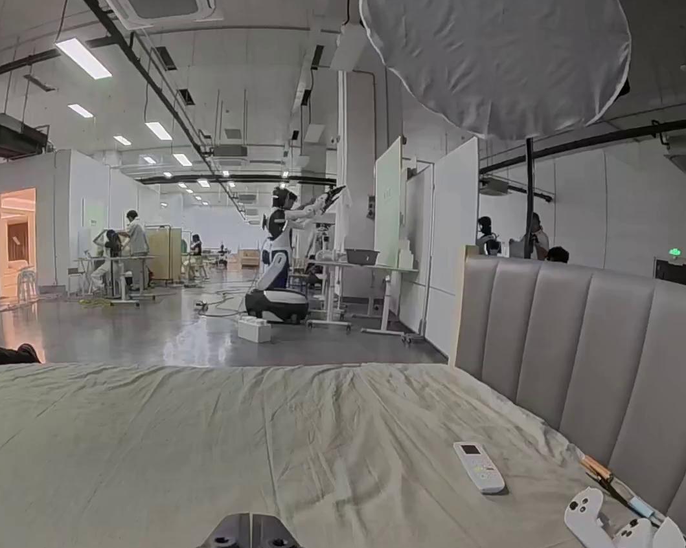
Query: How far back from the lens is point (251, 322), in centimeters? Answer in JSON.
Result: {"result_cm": 324.5}
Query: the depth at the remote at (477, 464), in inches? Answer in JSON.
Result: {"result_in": 21.0}
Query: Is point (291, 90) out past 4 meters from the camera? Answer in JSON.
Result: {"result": true}
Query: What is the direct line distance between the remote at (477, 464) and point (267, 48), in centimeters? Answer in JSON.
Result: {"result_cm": 734.9}
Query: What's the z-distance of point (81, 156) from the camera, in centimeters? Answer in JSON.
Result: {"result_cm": 605.5}
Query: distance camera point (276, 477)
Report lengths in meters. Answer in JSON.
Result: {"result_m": 0.466}
